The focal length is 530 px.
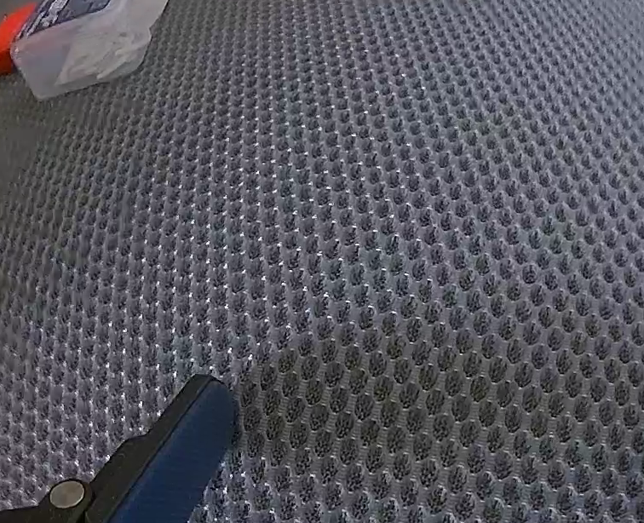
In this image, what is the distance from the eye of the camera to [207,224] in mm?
159

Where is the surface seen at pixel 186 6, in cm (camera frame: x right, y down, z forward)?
(-7.5, -12.4, 23.7)

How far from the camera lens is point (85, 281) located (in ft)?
0.515

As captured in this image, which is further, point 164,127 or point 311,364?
point 164,127

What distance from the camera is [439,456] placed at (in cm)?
11.2

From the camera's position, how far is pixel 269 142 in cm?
17.5

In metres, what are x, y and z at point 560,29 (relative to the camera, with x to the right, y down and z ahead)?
(0.095, -0.097, 0.186)

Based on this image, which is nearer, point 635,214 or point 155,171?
point 635,214

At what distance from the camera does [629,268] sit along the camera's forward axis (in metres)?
0.127

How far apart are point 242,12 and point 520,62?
130 mm

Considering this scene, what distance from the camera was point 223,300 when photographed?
0.145 metres

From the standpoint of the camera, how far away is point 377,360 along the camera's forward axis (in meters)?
0.128

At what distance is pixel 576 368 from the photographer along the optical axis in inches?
4.58

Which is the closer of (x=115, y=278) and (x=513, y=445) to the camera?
(x=513, y=445)

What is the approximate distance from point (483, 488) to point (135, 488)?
7.3 centimetres

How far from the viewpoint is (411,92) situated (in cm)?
17.6

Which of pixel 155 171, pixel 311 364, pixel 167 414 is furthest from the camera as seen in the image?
pixel 155 171

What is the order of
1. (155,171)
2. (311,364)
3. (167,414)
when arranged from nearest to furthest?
(167,414), (311,364), (155,171)

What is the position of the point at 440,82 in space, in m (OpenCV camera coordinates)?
(0.041, -0.064, 0.176)

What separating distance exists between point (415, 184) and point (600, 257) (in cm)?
6.0

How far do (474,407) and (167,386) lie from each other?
7.9 centimetres

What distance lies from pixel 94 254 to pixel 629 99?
0.194 meters
